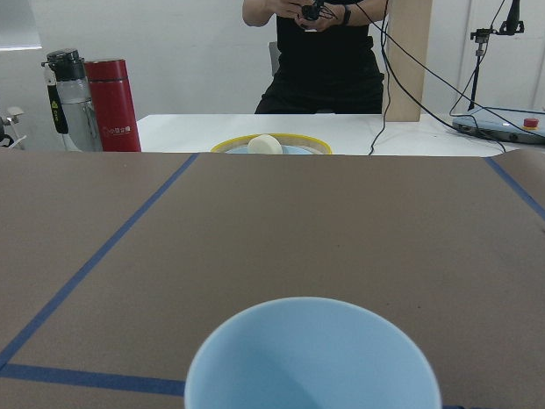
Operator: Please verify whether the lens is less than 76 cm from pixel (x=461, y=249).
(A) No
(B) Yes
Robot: (B)
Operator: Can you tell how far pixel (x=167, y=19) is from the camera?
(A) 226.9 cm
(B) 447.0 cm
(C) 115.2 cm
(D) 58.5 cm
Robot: (A)
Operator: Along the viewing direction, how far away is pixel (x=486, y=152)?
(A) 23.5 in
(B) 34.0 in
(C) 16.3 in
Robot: (B)
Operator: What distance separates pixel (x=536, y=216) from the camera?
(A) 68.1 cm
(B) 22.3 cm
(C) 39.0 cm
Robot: (C)
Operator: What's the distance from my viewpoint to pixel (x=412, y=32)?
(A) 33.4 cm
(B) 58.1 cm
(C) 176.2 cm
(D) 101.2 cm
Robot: (D)
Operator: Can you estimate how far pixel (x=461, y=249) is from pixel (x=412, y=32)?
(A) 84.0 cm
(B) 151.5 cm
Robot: (A)
